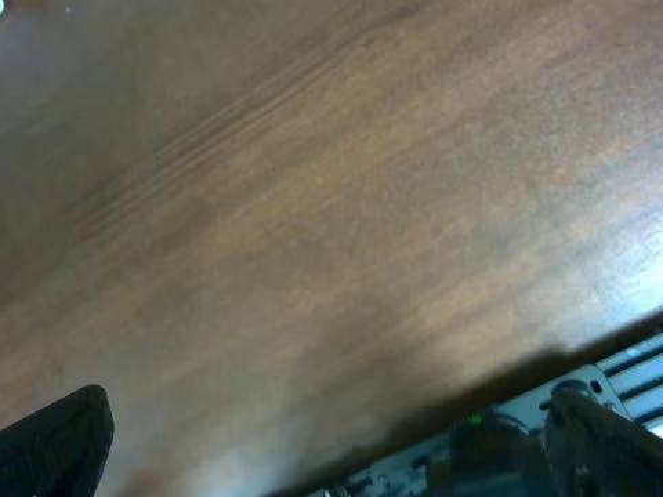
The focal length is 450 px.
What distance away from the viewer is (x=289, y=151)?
419 mm

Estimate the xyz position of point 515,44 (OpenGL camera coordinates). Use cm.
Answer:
(15.2, 16.8, -36.9)

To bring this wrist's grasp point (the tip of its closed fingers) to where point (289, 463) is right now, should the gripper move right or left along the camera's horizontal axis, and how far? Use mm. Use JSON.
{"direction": "left", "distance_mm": 39}

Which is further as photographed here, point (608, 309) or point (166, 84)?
point (166, 84)

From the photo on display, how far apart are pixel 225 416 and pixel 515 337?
0.280 metres

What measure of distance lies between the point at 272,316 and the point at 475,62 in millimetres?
288

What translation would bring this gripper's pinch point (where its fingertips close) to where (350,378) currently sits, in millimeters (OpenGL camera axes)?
(18, -84, -312)

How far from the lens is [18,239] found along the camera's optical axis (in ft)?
1.646

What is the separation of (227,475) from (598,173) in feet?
1.415

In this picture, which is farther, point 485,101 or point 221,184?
point 221,184

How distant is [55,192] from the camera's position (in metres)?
0.488

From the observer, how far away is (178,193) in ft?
1.472

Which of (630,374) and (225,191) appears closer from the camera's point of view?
(630,374)

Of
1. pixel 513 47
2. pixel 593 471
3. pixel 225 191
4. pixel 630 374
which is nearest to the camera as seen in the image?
pixel 593 471

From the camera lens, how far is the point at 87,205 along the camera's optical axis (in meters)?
0.477

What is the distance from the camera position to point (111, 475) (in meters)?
0.472

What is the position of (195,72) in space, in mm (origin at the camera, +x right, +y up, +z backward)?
(-136, 176, -444)

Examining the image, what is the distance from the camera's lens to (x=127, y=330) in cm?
46.5

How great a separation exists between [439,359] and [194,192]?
0.282m

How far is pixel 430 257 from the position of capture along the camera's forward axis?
388mm

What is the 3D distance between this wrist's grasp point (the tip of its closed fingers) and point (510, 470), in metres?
0.188

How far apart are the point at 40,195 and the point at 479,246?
468mm

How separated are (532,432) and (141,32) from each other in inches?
20.28

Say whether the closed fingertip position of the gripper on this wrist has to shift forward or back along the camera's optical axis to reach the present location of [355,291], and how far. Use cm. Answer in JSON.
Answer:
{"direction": "forward", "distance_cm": 31.0}

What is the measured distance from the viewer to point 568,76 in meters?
0.360

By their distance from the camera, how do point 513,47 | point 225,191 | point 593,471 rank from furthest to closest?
point 225,191
point 513,47
point 593,471

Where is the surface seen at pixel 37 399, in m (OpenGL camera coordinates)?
(-0.330, -0.170, -0.496)
